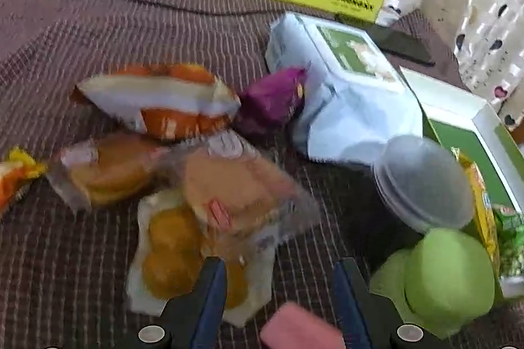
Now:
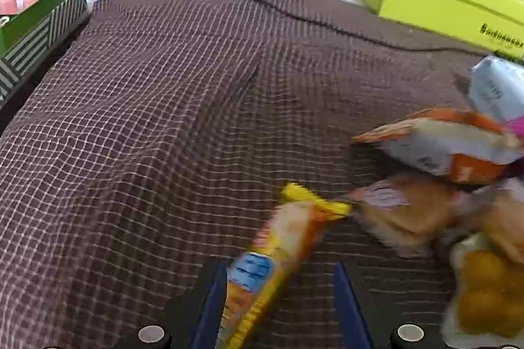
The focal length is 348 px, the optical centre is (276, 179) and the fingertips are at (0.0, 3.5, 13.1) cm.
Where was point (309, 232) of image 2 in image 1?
[1, 187]
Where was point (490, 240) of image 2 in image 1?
[184, 199]
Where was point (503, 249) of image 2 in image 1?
[192, 208]
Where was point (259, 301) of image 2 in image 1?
out of view
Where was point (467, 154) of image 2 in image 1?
[166, 108]
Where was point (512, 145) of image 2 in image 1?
[219, 96]
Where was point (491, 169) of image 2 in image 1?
[199, 122]
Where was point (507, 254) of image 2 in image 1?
[195, 214]
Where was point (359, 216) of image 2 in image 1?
[54, 174]
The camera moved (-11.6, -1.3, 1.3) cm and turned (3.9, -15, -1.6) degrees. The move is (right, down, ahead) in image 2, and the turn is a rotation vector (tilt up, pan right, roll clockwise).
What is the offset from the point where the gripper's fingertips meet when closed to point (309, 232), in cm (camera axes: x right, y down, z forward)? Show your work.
In image 1: (1, 187)
Lens distortion: too large to triangulate
Depth by eye ≈ 15.8 cm
Right of the camera = (x − centre x) × depth ÷ focal length = (309 − 276) × 15.8 ÷ 348 = 1.5 cm
Down from the camera = (y − centre y) × depth ÷ focal length = (232 − 179) × 15.8 ÷ 348 = 2.4 cm
From the fingertips = (right, down, depth) − fingertips = (1.5, 2.4, 15.8) − (0.0, 3.5, 13.1) = (1.5, -1.1, 2.7) cm
Between the fingers? no
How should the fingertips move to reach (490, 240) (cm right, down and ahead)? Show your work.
In image 1: (184, 199)
Lens distortion: too large to triangulate
Depth by eye ≈ 15.7 cm
Right of the camera ≈ 11.4 cm
Down from the camera ≈ 3.3 cm
From the fingertips = (right, down, depth) − fingertips = (11.4, 3.3, 15.7) − (0.0, 3.5, 13.1) = (11.4, -0.2, 2.6) cm
Between the fingers? no
